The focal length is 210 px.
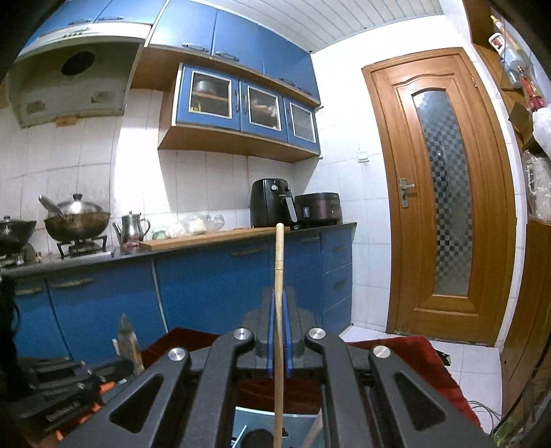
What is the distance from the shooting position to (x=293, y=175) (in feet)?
5.652

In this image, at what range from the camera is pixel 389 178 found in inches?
45.72

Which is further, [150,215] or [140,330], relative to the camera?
[150,215]

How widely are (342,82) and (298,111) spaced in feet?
1.511

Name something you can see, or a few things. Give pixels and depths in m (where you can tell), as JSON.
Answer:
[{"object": "kettle", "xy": [132, 225], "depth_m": 0.835}, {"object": "wooden chopstick", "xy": [279, 261]}, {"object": "caddy", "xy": [258, 424]}, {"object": "air fryer", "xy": [271, 203], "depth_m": 1.153}]

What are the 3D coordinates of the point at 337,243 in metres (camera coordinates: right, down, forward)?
(0.382, 0.028, 1.276)

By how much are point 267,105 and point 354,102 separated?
2.096 ft

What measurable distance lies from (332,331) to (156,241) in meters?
1.173

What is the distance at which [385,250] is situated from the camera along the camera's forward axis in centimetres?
125.0

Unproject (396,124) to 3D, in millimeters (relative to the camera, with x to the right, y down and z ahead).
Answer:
(771, -735, 1047)

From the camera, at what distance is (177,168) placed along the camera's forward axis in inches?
42.40

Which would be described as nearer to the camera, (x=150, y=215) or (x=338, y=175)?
(x=150, y=215)

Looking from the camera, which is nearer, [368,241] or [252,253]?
[252,253]

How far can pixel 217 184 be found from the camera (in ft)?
4.142

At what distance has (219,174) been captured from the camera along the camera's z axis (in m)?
1.266

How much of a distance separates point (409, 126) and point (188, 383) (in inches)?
58.27

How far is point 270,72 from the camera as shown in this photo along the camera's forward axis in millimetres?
1033

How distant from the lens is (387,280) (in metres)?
1.258
